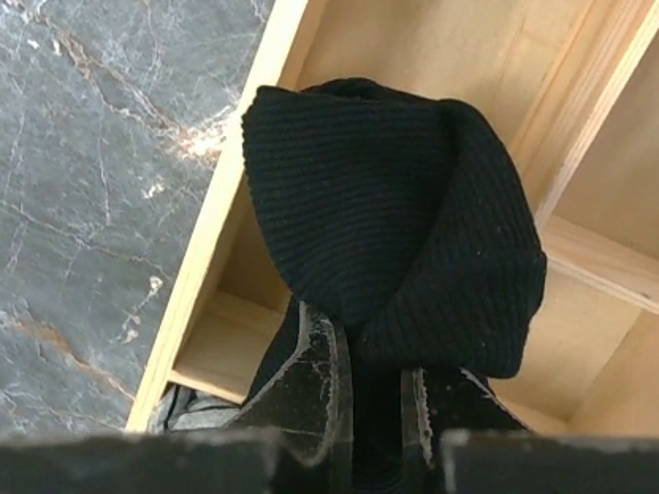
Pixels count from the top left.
Query: How far from the camera would you say the surface at (48,224) is?
Result: 228 millimeters
Query: Distance of the surface at (571,374) from camera < 520 millimeters?
Result: yes
Query: is the camera less than 50 millimeters away from the surface at (371,295)
Result: no
